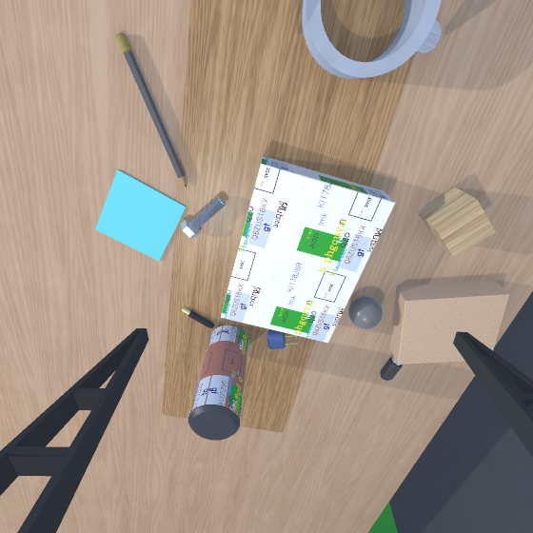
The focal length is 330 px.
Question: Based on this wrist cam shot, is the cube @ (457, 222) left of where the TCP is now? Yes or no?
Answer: no

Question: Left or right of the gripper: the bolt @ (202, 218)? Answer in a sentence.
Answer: With respect to the fingers, the bolt @ (202, 218) is located on the left.

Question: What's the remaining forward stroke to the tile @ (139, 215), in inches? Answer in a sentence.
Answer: Depth-wise, along the approach, the tile @ (139, 215) lies in front of the fingers by 10 in.

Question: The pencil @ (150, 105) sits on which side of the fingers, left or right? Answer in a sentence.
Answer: Relative to the gripper, the pencil @ (150, 105) is on the left.

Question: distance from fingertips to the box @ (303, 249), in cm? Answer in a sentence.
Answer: From the end effector fingertips to the box @ (303, 249) it is 24 cm.

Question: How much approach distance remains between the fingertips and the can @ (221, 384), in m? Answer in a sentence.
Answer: Only counting the approach direction, the can @ (221, 384) is forward of the fingertip plane by 0.17 m.

